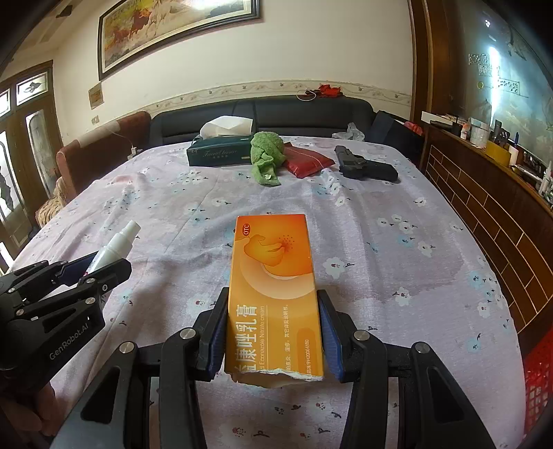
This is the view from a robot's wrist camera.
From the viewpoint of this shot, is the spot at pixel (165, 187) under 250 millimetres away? nope
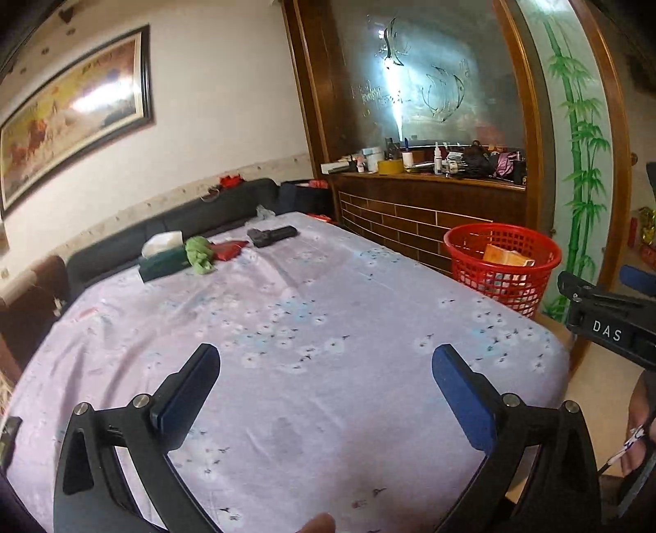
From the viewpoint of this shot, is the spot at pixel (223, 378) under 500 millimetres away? yep
